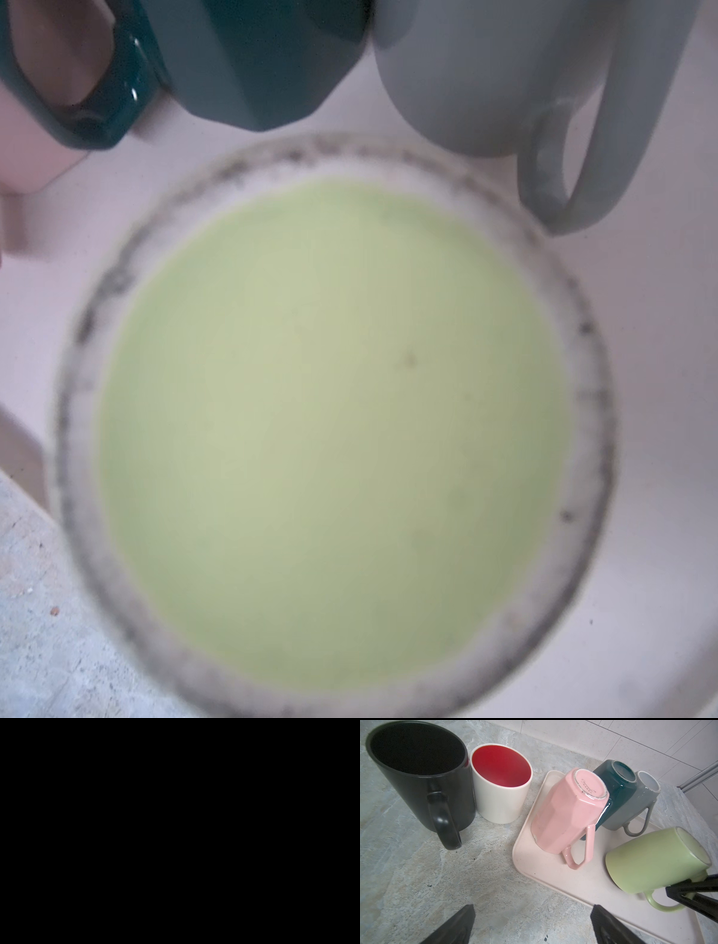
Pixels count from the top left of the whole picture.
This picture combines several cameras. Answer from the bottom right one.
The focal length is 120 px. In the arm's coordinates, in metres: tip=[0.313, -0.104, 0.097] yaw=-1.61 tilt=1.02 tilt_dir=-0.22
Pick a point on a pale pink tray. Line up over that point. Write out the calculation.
Pale pink tray: pixel (583, 884)
Going straight down, the gripper lands at: (512, 914)
Offset right in the image ~ 0.117 m
Offset up in the image ~ 0.041 m
Image right, in the arm's axes = (cos(yaw), sin(yaw)) = (cos(-1.61), sin(-1.61)) = (-0.039, -0.999)
Image up, in the arm's axes = (-sin(yaw), cos(yaw)) = (0.999, -0.039)
Move = offset right * image right + offset up * image up = 0.117 * (-0.039, -0.999) + 0.041 * (0.999, -0.039) = (0.036, -0.118) m
Target = tip + move = (0.313, -0.104) + (0.036, -0.118) = (0.349, -0.222) m
Distance to move = sqrt(0.036**2 + (-0.118)**2) = 0.123 m
Lined up already (within 0.02 m)? 0.123 >= 0.02, so no
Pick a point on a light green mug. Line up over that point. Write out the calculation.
Light green mug: pixel (654, 860)
Going straight down, the gripper lands at: (512, 914)
Offset right in the image ~ 0.184 m
Offset up in the image ~ 0.060 m
Image right, in the arm's axes = (cos(yaw), sin(yaw)) = (cos(-1.61), sin(-1.61)) = (-0.039, -0.999)
Image up, in the arm's axes = (-sin(yaw), cos(yaw)) = (0.999, -0.039)
Move = offset right * image right + offset up * image up = 0.184 * (-0.039, -0.999) + 0.060 * (0.999, -0.039) = (0.053, -0.186) m
Target = tip + move = (0.313, -0.104) + (0.053, -0.186) = (0.366, -0.290) m
Distance to move = sqrt(0.053**2 + (-0.186)**2) = 0.193 m
Lined up already (within 0.02 m)? 0.193 >= 0.02, so no
